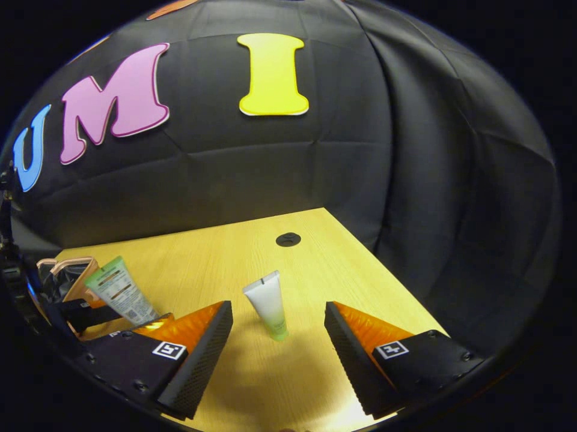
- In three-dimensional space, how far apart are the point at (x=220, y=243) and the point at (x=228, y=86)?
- approx. 41.8 centimetres
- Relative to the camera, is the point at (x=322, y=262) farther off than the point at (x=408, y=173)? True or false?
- false
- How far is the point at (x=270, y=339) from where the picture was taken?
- approx. 19.6 centimetres
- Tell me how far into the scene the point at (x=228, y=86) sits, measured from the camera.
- approx. 32.0 centimetres
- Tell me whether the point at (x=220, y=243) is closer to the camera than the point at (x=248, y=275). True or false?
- false
